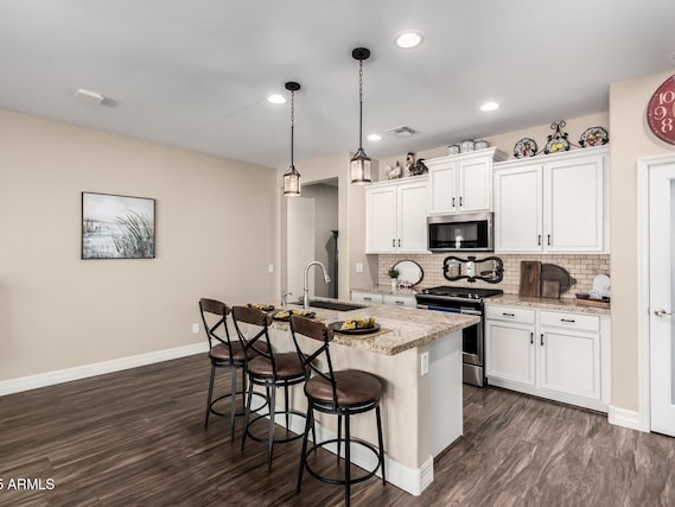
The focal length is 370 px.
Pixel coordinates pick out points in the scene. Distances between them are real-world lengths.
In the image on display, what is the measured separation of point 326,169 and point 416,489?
4132 millimetres

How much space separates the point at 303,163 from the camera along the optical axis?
564 cm

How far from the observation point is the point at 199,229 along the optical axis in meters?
5.19

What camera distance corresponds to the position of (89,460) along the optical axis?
2.59 m

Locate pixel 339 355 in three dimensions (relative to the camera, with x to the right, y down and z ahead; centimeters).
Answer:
(2, 72, 263)

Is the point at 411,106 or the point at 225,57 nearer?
the point at 225,57

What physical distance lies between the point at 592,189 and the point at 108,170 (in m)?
5.09

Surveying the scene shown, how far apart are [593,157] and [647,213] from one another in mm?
812

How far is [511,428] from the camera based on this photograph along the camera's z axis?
2.93 meters

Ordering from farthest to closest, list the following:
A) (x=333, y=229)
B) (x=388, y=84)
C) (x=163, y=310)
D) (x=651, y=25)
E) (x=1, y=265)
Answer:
(x=333, y=229) > (x=163, y=310) > (x=1, y=265) > (x=388, y=84) > (x=651, y=25)

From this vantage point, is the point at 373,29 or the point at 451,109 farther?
the point at 451,109

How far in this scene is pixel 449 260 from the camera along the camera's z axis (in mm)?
4754

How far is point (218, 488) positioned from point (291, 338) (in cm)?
105

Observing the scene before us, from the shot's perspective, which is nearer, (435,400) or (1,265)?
(435,400)

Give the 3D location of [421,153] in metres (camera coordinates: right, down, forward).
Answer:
(1.13, -1.33, 4.97)

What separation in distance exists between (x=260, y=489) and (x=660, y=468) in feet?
8.30

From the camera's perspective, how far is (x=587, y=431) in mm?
2837

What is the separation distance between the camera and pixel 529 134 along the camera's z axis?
404 cm

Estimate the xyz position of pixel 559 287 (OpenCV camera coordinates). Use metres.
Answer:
(2.30, 0.36, 3.81)

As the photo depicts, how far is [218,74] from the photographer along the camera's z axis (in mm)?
2876

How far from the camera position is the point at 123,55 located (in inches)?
103

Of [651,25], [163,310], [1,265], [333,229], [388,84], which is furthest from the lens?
[333,229]

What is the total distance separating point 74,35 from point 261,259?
3816 mm
